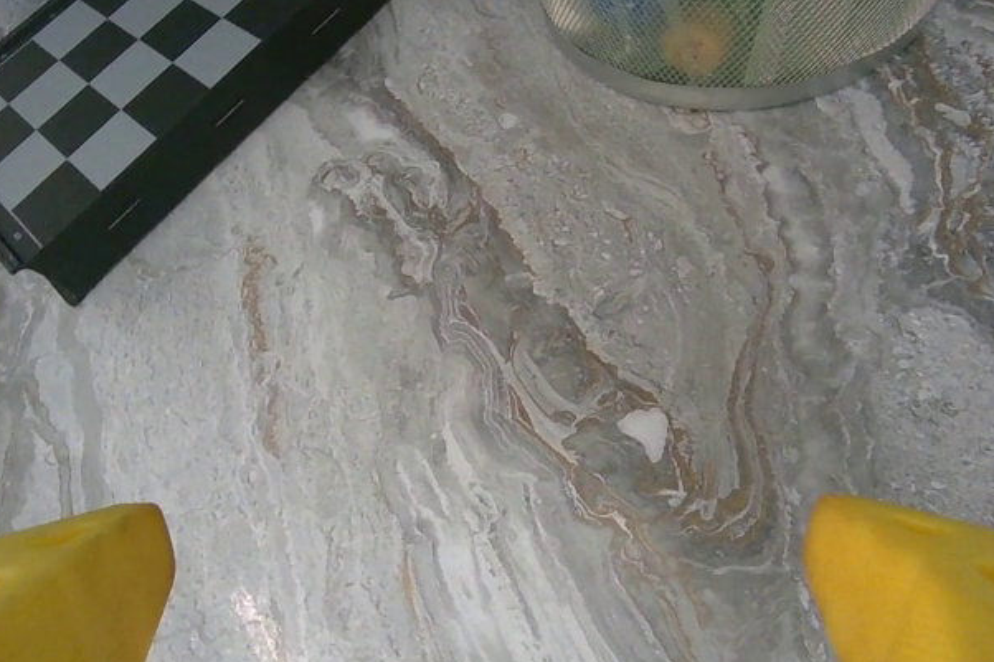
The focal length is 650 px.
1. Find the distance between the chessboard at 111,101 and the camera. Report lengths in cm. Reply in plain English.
Estimated at 36.5 cm.
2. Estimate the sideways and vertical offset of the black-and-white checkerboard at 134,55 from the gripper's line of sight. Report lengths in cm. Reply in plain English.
Slide 20.6 cm left and 3.5 cm up.
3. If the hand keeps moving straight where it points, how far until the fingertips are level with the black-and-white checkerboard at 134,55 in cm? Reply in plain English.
33.4 cm forward.
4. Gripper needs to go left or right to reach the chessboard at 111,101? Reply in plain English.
Left for the chessboard at 111,101.
